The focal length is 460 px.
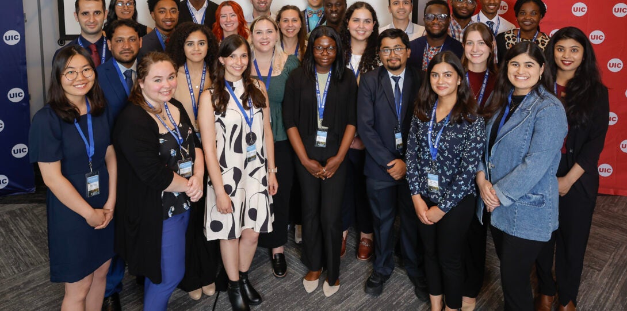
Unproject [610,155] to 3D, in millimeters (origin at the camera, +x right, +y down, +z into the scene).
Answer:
(3220, 0, 5016)

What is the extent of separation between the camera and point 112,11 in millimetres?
3791

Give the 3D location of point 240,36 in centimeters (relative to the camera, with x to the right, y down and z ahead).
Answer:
(-42, -69, 268)

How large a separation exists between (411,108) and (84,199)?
1942 millimetres

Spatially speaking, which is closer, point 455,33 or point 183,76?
point 183,76

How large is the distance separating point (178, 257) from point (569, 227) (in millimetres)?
2232

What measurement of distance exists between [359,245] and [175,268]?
1.60 meters

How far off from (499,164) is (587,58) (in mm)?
831

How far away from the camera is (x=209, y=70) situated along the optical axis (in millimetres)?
2969

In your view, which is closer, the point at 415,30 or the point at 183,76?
the point at 183,76

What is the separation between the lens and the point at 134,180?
90.5 inches

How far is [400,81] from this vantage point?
2.96 m

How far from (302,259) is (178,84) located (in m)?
1.47

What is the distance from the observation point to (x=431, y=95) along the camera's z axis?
2.59m

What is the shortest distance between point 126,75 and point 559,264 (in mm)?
2900

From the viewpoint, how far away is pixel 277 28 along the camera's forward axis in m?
3.31

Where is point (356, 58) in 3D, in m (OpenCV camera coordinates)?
(0.32, -0.72, 3.42)

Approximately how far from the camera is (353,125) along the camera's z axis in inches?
119

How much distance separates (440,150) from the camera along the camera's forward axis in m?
2.49

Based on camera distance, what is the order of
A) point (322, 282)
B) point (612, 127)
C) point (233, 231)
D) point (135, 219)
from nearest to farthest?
point (135, 219)
point (233, 231)
point (322, 282)
point (612, 127)

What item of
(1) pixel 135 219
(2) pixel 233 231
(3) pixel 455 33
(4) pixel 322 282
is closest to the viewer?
(1) pixel 135 219

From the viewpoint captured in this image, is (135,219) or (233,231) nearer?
(135,219)

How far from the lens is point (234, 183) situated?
107 inches
